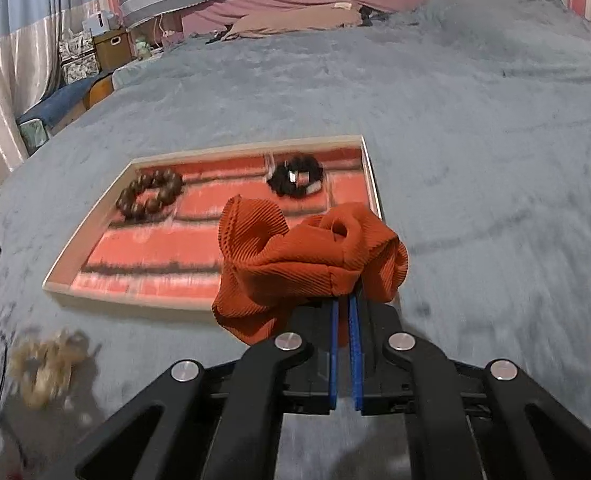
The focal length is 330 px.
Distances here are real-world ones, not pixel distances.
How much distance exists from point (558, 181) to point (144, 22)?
87.88 inches

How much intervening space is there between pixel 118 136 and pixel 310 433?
0.684 metres

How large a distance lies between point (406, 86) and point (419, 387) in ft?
2.167

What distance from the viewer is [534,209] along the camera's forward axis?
0.276 m

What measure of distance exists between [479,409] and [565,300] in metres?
0.218

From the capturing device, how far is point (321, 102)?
0.569 metres

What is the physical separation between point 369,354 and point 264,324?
5.6 centimetres

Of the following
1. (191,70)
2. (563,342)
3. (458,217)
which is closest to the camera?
(563,342)

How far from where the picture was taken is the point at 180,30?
1.626 meters

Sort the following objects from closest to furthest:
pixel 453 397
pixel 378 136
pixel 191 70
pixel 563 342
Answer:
pixel 453 397
pixel 563 342
pixel 378 136
pixel 191 70

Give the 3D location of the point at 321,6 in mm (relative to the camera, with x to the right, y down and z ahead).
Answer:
(99, -1190, 1384)

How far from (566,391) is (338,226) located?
0.207 m

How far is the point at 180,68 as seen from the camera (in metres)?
1.005

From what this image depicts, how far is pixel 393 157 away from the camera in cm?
40.8

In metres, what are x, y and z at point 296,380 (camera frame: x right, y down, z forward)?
(-0.001, 0.034, 0.075)

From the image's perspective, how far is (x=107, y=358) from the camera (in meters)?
0.240

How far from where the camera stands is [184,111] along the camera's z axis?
2.148ft

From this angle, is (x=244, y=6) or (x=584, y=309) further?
(x=244, y=6)

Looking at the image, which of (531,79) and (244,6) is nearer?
(531,79)

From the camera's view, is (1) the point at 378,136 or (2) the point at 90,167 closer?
(1) the point at 378,136

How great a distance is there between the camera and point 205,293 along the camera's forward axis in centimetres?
28.5

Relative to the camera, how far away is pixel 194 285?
294 millimetres

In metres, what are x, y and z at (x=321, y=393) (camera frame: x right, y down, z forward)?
(0.005, 0.036, 0.070)
